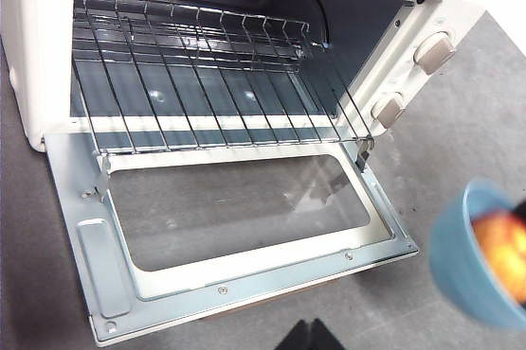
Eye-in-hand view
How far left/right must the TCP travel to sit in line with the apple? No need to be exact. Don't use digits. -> fifteen centimetres right
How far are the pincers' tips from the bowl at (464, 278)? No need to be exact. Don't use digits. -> twenty-two centimetres
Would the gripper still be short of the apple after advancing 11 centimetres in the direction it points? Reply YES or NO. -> YES
